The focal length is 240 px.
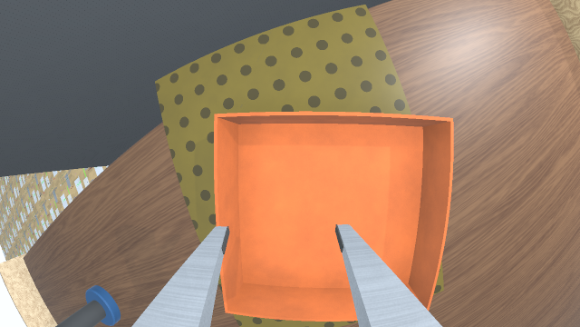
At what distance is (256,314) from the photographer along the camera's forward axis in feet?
0.74

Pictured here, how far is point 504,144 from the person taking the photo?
0.830 ft

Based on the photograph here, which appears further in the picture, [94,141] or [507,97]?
[94,141]

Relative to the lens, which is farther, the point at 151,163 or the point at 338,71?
the point at 151,163

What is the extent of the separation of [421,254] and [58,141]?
3.333 feet

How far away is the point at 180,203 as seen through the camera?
11.89 inches

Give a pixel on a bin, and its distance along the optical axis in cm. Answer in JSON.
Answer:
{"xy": [322, 189], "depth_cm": 27.7}

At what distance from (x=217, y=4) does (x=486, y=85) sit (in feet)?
1.95

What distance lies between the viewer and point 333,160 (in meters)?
0.27

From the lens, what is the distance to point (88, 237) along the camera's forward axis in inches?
12.97

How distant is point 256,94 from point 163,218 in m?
0.22

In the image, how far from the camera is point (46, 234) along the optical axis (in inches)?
13.84

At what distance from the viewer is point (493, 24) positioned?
9.48 inches

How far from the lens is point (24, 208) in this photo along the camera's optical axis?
50.92 inches

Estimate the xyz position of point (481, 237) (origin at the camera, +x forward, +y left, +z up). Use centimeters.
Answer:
(26.3, -28.1, -10.8)

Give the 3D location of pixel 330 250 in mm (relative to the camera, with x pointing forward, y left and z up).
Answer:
(280, -49, -106)

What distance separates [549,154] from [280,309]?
1.610 ft
